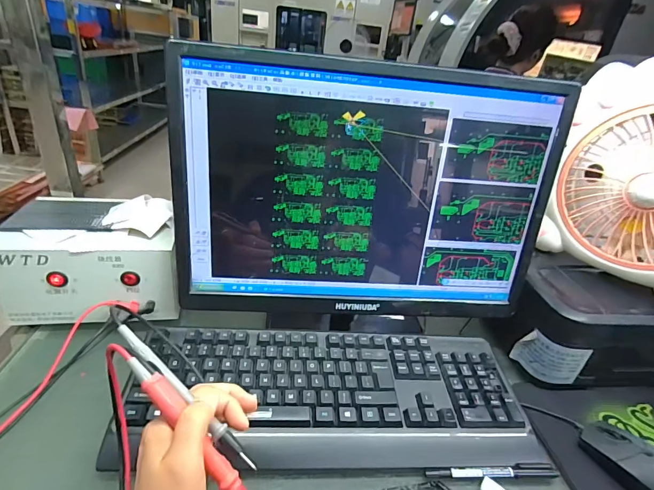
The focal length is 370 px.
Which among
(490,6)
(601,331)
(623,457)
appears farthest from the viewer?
(490,6)

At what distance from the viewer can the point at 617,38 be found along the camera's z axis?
2.17 metres

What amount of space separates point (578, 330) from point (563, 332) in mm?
16

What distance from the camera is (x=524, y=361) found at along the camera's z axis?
0.50 m

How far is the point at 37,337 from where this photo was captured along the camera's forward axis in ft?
1.58

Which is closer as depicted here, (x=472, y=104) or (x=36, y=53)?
(x=472, y=104)

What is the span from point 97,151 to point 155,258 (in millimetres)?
2413

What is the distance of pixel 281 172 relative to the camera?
41.6cm

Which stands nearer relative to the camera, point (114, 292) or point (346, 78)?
point (346, 78)

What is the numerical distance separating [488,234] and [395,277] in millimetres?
295

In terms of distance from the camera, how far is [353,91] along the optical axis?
392 mm

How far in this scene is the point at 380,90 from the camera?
1.291ft

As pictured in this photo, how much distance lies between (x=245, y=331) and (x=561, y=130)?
17.34 inches

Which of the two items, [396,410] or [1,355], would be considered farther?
[1,355]

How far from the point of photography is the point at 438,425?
39.8 centimetres

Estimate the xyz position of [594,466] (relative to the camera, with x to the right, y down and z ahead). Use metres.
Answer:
(0.286, 0.237, 0.399)

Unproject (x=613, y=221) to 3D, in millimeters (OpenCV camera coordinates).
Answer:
(377, -31, 492)

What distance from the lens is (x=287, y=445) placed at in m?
0.37

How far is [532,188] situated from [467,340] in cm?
21.1

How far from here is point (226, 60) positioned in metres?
0.37

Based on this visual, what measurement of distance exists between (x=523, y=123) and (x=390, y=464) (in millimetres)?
390

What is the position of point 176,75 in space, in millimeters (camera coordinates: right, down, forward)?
(-149, -168, 370)

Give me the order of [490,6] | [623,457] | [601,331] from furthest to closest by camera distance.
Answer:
[490,6] → [601,331] → [623,457]
